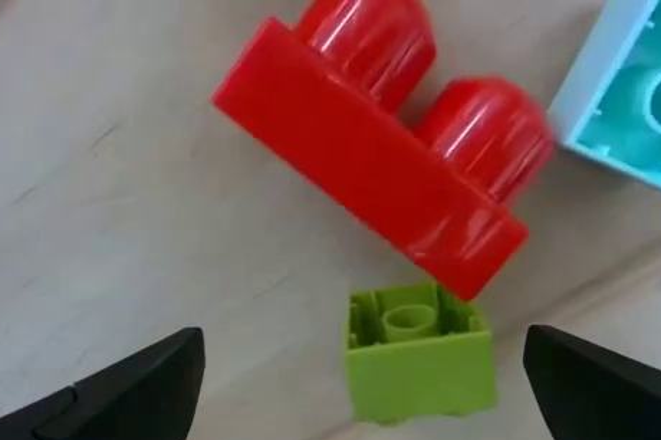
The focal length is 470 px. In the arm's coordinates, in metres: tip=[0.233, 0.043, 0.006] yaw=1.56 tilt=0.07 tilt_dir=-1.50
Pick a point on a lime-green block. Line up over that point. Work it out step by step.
Lime-green block: at (417, 353)
Going straight down, the gripper lands at: (368, 343)
Offset right in the picture ≈ 0.010 m
Offset up in the picture ≈ 0.004 m
Picture right, in the arm's axes = (cos(yaw), sin(yaw)) = (cos(1.56), sin(1.56)) = (0.011, 1.000)
Picture up, in the arm's axes = (-sin(yaw), cos(yaw)) = (-1.000, 0.011)
Move = offset right × picture right + offset up × picture up = 0.010 × (0.011, 1.000) + 0.004 × (-1.000, 0.011) = (-0.004, 0.010) m
Target = tip + move = (0.233, 0.043) + (-0.004, 0.010) = (0.229, 0.053) m
Distance to move = √((-0.004)² + 0.010²) = 0.011 m
Lined up before the move (within 0.02 m)? 0.011 < 0.02, so yes
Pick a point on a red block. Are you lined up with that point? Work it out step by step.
Red block: at (381, 137)
Going straight down, the gripper lands at: (368, 343)
Offset right in the picture ≈ 0.000 m
Offset up in the picture ≈ 0.048 m
Picture right, in the arm's axes = (cos(yaw), sin(yaw)) = (cos(1.56), sin(1.56)) = (0.011, 1.000)
Picture up, in the arm's axes = (-sin(yaw), cos(yaw)) = (-1.000, 0.011)
Move = offset right × picture right + offset up × picture up = 0.000 × (0.011, 1.000) + 0.048 × (-1.000, 0.011) = (-0.048, 0.001) m
Target = tip + move = (0.233, 0.043) + (-0.048, 0.001) = (0.185, 0.044) m
Distance to move = √((-0.048)² + 0.001²) = 0.048 m
Lined up (within 0.02 m)? 0.048 ≥ 0.02, so no
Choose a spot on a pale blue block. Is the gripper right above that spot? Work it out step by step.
Pale blue block: at (660, 94)
Going straight down, the gripper lands at: (368, 343)
Offset right in the picture ≈ 0.054 m
Offset up in the picture ≈ 0.056 m
Picture right, in the arm's axes = (cos(yaw), sin(yaw)) = (cos(1.56), sin(1.56)) = (0.011, 1.000)
Picture up, in the arm's axes = (-sin(yaw), cos(yaw)) = (-1.000, 0.011)
Move = offset right × picture right + offset up × picture up = 0.054 × (0.011, 1.000) + 0.056 × (-1.000, 0.011) = (-0.055, 0.055) m
Target = tip + move = (0.233, 0.043) + (-0.055, 0.055) = (0.178, 0.098) m
Distance to move = √((-0.055)² + 0.055²) = 0.078 m
Lined up (within 0.02 m)? 0.078 ≥ 0.02, so no
